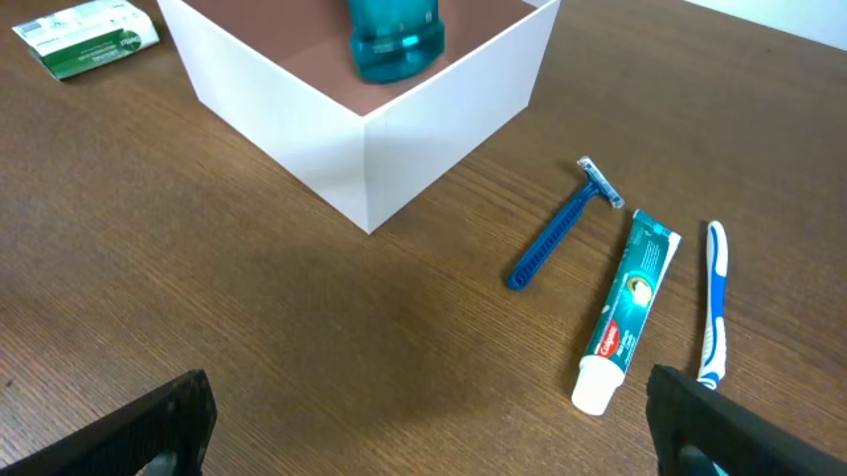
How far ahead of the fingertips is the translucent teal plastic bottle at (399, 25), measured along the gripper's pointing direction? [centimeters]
About 30.8 centimeters.
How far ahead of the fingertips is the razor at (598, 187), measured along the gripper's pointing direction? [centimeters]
About 22.1 centimeters.
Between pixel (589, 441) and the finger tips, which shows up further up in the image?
In the image, the finger tips appear further up.
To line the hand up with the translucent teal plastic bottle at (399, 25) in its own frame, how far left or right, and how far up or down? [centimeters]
Move the gripper 1.9 centimeters to the left and 8.3 centimeters up.
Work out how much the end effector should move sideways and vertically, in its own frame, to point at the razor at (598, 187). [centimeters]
To line the gripper up with the razor at (598, 187) in its own frame, it should move 12.6 centimeters to the right and 2.3 centimeters down.
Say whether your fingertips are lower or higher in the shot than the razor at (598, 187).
The fingertips are lower in the shot.
